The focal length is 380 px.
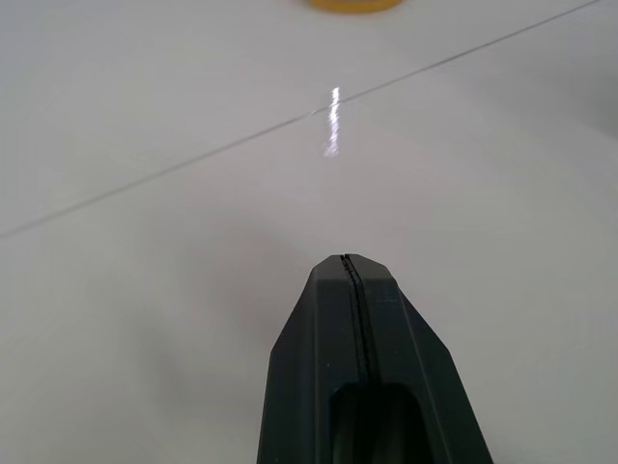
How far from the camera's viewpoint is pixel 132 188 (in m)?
0.227

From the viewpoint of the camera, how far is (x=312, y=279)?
80 mm

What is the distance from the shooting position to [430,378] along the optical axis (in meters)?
0.060

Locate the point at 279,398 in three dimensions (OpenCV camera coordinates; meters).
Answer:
(-0.005, 0.026, 0.060)

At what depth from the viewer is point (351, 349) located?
6.2 cm

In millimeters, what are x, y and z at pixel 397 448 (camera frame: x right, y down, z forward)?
(14, 34, 60)

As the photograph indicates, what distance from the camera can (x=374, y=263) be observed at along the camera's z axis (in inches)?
3.36

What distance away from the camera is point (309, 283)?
0.080 m

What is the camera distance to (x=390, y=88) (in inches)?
10.93

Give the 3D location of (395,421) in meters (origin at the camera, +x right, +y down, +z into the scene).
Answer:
(0.014, 0.030, 0.060)

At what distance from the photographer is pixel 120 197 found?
222 millimetres

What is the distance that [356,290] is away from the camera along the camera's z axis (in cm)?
7.3
